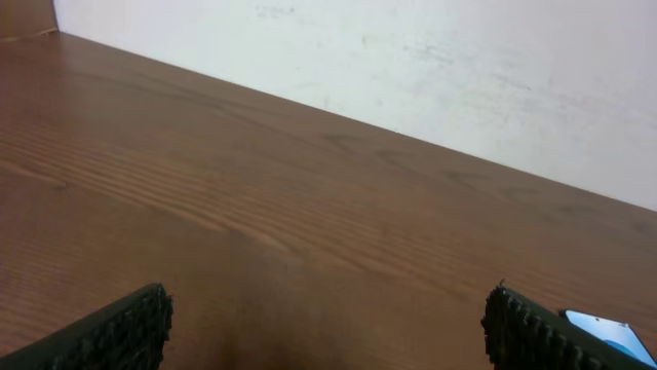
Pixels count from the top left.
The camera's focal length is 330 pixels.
What's the move from fingertips to the phone, per gripper axis (mm)? Roughly is fine. Leave out the unit. Count right and up and forward as positive.
=> [275, -199, 159]
